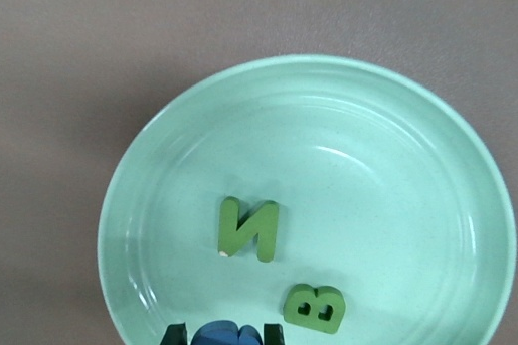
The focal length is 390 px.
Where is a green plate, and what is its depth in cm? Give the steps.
Pixel: (348, 131)
Endpoints: (107, 188), (516, 254)
Span in the image = sqrt((516 - 107)^2 + (254 - 188)^2) = 414 px
Actual span: about 19.1 cm
Depth = focal length * actual span / span in the image = 390 * 19.1 / 414 = 18.0 cm
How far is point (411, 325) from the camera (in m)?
0.212
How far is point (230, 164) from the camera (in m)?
0.198
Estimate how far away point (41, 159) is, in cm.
20.7
